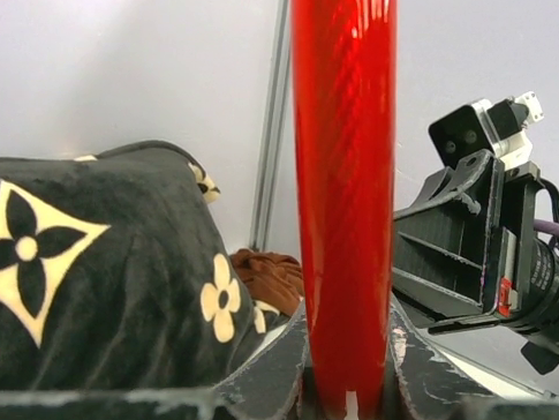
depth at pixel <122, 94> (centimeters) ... 75.4
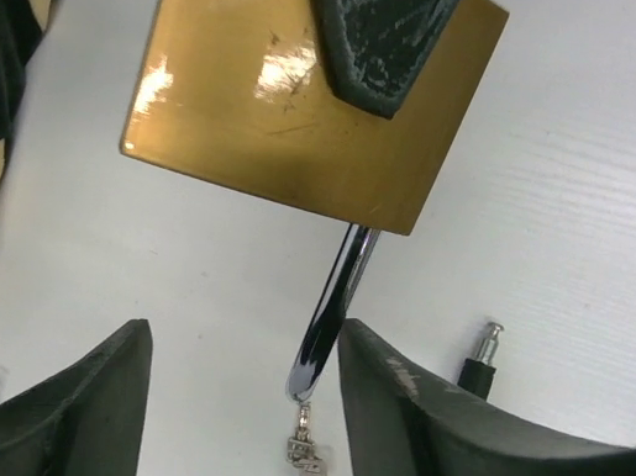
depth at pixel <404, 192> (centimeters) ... 11.4
